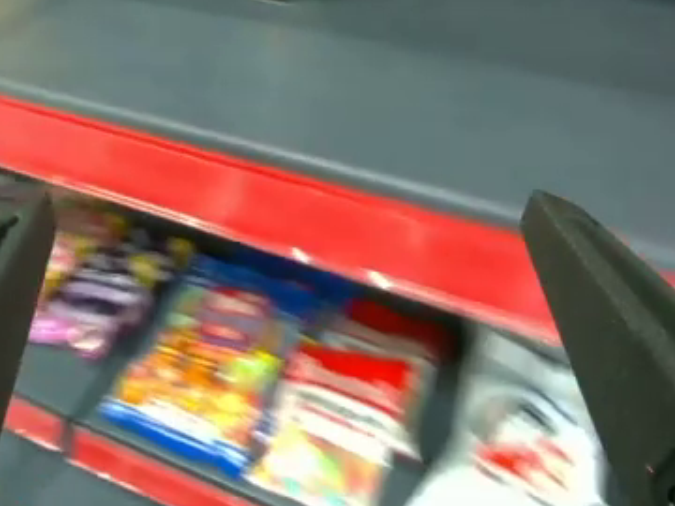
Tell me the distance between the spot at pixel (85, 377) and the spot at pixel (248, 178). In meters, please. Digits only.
0.49
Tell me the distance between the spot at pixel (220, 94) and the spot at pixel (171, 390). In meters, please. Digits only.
0.40
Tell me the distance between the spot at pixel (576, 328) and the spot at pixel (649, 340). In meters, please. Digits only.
0.02
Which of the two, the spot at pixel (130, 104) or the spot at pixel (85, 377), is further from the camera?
spot at pixel (85, 377)
